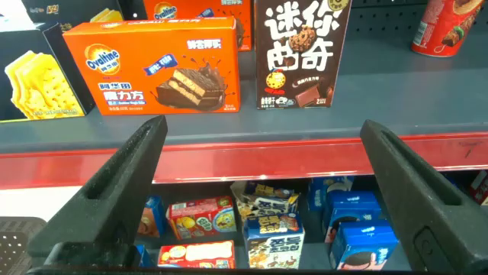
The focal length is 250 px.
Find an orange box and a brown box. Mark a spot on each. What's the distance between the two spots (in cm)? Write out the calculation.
Orange box: pixel (156, 65), depth ~ 25.4 cm
Brown box: pixel (300, 52), depth ~ 25.9 cm
Gap across the image ~ 14.9 cm
Depth gap = 25.9 - 25.4 = 0.5 cm
Straight-line distance = sqrt(gap across the image**2 + depth gap**2) = sqrt(14.9**2 + 0.5**2) = 14.9 cm
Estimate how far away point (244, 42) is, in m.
0.435
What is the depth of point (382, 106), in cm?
29.6
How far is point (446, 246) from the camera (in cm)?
7.2
